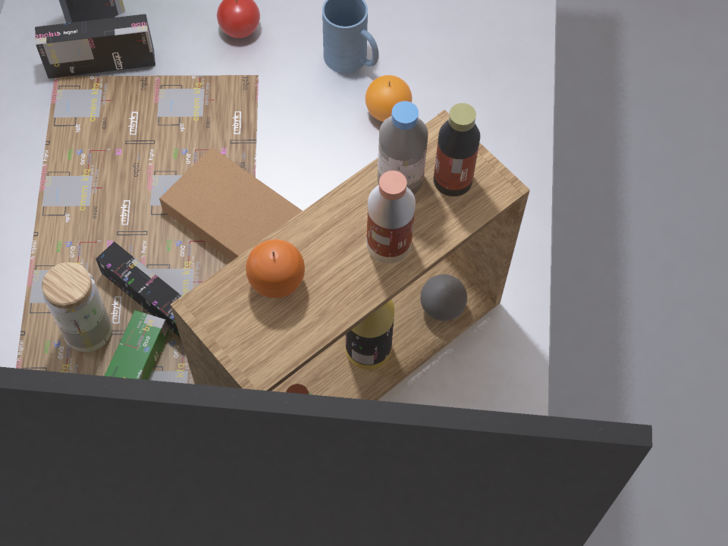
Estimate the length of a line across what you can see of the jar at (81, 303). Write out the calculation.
Actual size ≈ 6.6 cm
Edges: (54, 318), (99, 295)
Size in pixels = √((99 - 54)² + (318 - 295)²) = 51 px
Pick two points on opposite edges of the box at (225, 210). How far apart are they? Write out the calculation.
Actual size ≈ 12.4 cm
Edges: (204, 240), (252, 175)
Size in pixels = √((252 - 204)² + (240 - 175)²) = 81 px
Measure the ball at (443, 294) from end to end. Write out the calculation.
Actual size ≈ 6.5 cm
Edges: (443, 274), (443, 321)
Size in pixels = 321 - 274 = 47 px
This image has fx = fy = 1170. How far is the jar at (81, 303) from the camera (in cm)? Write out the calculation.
Depth = focal length × actual size / size in pixels = 1170 × 6.6 / 51 = 151.4 cm
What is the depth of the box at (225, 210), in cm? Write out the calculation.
Depth = focal length × actual size / size in pixels = 1170 × 12.4 / 81 = 179.1 cm
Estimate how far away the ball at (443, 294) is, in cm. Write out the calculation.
Depth = focal length × actual size / size in pixels = 1170 × 6.5 / 47 = 161.8 cm
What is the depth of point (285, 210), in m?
1.727
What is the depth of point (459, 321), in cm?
167.5
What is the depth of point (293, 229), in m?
1.393
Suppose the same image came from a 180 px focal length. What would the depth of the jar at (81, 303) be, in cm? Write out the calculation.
Depth = focal length × actual size / size in pixels = 180 × 6.6 / 51 = 23.3 cm
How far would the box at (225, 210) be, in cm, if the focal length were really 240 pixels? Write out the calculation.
Depth = focal length × actual size / size in pixels = 240 × 12.4 / 81 = 36.7 cm
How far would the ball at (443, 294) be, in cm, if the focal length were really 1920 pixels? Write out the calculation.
Depth = focal length × actual size / size in pixels = 1920 × 6.5 / 47 = 265.5 cm
